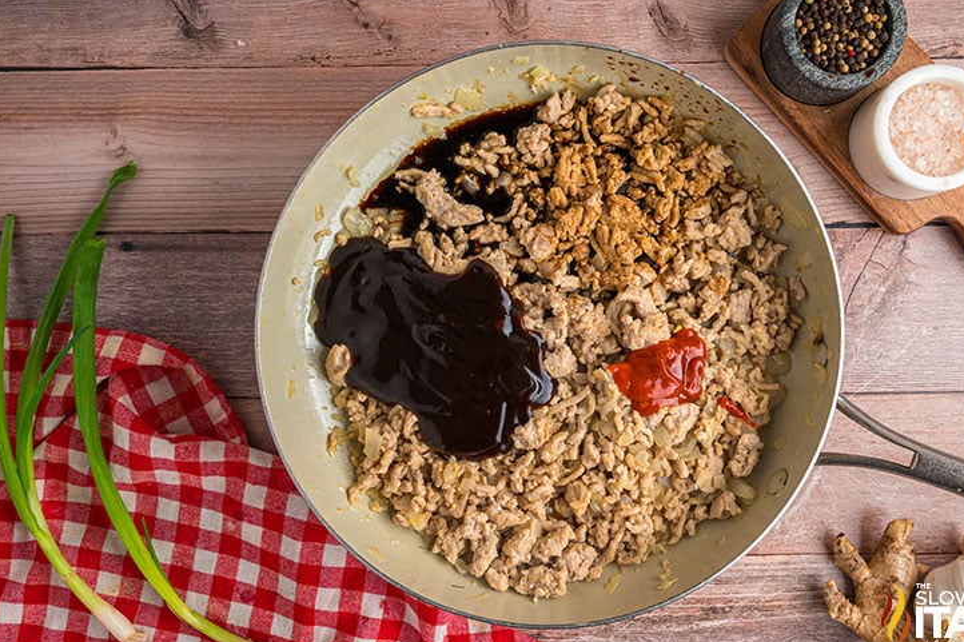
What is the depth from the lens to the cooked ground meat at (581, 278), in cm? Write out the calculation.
Edge pixels: (562, 91), (562, 595)
Real span parallel to the image plane: about 27.3 cm
Span in the image = 595 - 91 = 504 px
Focal length: about 1340 px
Depth = focal length * real span / span in the image = 1340 * 27.3 / 504 = 72.6 cm
